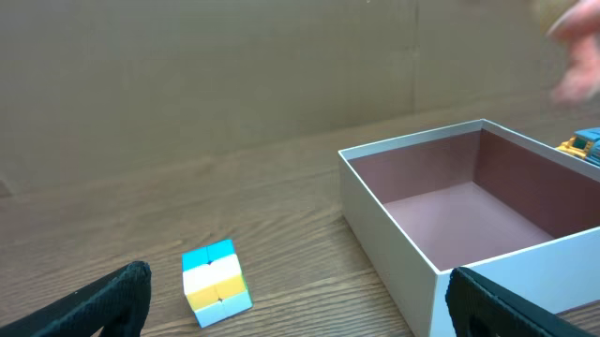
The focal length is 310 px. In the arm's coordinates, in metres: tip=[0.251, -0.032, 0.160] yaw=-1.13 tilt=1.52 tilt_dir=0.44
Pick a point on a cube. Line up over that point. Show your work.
Cube: at (216, 288)
Going straight down, the gripper lands: below the image
Gap right in the image ≈ -0.088 m
Gap up in the image ≈ 0.111 m
Image right, in the arm's axes = (cos(yaw), sin(yaw)) = (cos(-1.13), sin(-1.13)) = (0.427, -0.904)
Image up, in the arm's axes = (-sin(yaw), cos(yaw)) = (0.904, 0.427)
Move = gap right × image right + gap up × image up = -0.088 × (0.427, -0.904) + 0.111 × (0.904, 0.427) = (0.063, 0.127) m
New position = tip + move = (0.251, -0.032) + (0.063, 0.127) = (0.314, 0.095) m
Distance to move = √(0.063² + 0.127²) = 0.142 m
Lined up to begin with (within 0.02 m)? 0.142 ≥ 0.02, so no
